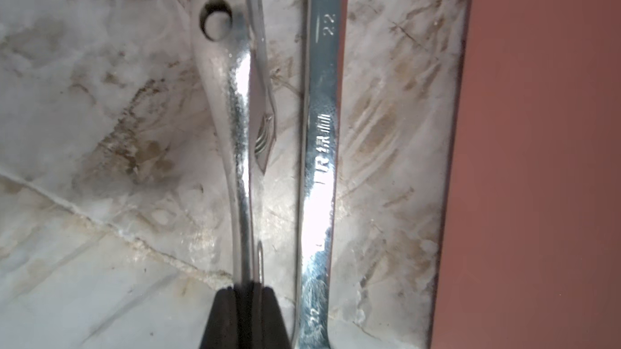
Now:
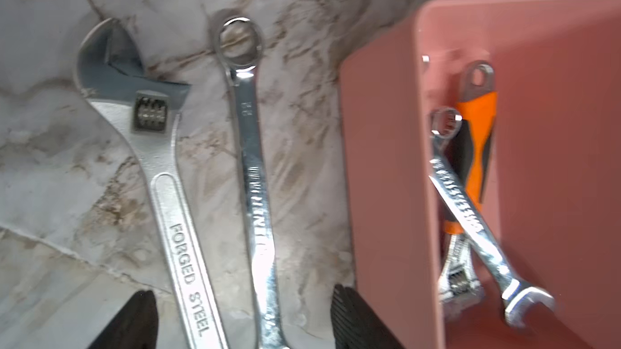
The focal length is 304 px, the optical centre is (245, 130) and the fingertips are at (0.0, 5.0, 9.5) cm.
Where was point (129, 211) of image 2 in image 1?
[147, 158]
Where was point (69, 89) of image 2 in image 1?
out of view
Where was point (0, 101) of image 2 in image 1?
out of view
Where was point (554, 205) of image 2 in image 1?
out of view
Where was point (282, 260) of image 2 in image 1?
[346, 242]
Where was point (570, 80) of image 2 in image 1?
out of view
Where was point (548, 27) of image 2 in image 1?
out of view
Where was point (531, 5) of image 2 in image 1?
out of view
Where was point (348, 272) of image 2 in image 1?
[428, 265]
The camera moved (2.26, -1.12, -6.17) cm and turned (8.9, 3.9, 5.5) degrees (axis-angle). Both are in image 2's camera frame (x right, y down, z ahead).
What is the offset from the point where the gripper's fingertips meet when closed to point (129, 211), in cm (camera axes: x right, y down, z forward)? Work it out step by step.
Same point in image 1: (147, 158)
Lens distortion: small
Without the rotation = (147, 158) rotated by (-8.9, -3.9, -5.5) degrees = (126, 219)
Parallax in y = 219 − 211 = 8 px, too small to triangulate
Depth ≈ 19.0 cm
Right of the camera ≈ -7.3 cm
Down from the camera ≈ 4.7 cm
From the fingertips = (right, down, depth) − fingertips = (-7.3, 4.7, 19.0) − (0.0, 5.0, 9.5) = (-7.3, -0.3, 9.5) cm
Between the fingers? no
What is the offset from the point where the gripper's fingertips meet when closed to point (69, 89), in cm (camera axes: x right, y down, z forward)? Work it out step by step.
Same point in image 1: out of view, so can't triangulate
Depth ≈ 17.9 cm
Right of the camera = (x − centre x) × depth ÷ focal length = (69 − 245) × 17.9 ÷ 304 = -10.4 cm
Down from the camera = (y − centre y) × depth ÷ focal length = (89 − 130) × 17.9 ÷ 304 = -2.4 cm
From the fingertips = (right, down, depth) − fingertips = (-10.4, -2.4, 17.9) − (0.0, 5.0, 9.5) = (-10.4, -7.4, 8.4) cm
Between the fingers? no
